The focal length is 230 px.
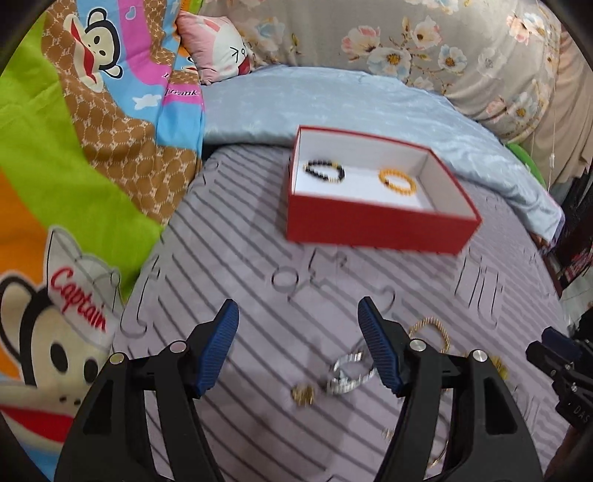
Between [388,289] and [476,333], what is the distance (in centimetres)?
12.5

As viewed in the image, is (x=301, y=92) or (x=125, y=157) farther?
(x=301, y=92)

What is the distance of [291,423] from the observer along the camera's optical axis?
0.133m

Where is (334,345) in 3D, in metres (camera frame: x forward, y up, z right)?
(0.177, -0.088, 0.032)

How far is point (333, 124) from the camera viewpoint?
403mm

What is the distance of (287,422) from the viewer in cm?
13.3

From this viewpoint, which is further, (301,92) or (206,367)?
(301,92)

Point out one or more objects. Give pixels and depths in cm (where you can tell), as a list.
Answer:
- orange bead bracelet [397,181]
- light blue quilt [334,100]: 52.8 cm
- dark bead bracelet [324,171]
- red box [374,223]: 21.6 cm
- thin gold chain bracelet [432,332]
- cartoon monkey blanket [74,148]

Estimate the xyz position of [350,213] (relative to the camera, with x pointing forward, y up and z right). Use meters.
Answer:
(0.210, 0.026, 0.050)

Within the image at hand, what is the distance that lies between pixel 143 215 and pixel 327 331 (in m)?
0.300

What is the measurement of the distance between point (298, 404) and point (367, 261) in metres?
0.157

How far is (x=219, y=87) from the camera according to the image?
1.948 ft

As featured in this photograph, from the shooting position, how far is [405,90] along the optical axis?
0.802 meters

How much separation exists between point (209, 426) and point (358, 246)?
22.9 cm

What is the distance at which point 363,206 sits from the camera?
0.657ft

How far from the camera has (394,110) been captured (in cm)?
56.4

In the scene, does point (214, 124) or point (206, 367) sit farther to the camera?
point (214, 124)

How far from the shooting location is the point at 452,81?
0.753m
